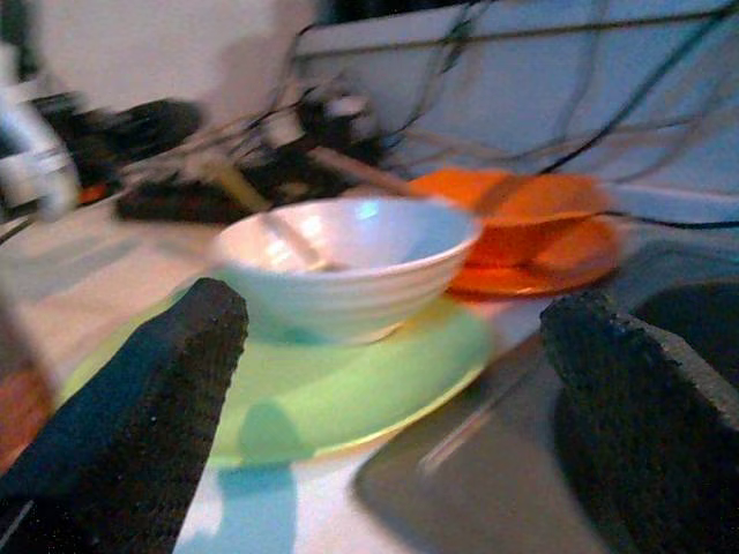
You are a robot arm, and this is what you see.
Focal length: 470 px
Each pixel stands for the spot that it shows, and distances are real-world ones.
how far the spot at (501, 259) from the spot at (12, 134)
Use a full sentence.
The spot at (501, 259) and the spot at (12, 134) sit about 33.3 centimetres from each other.
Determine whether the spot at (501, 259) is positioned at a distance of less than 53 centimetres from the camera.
Yes
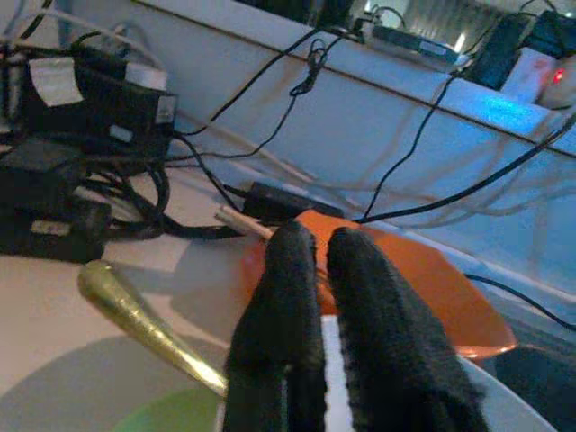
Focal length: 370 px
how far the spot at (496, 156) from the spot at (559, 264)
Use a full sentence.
The spot at (496, 156) and the spot at (559, 264) sit about 16.6 centimetres from each other.
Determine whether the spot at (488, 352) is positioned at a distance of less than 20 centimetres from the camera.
No
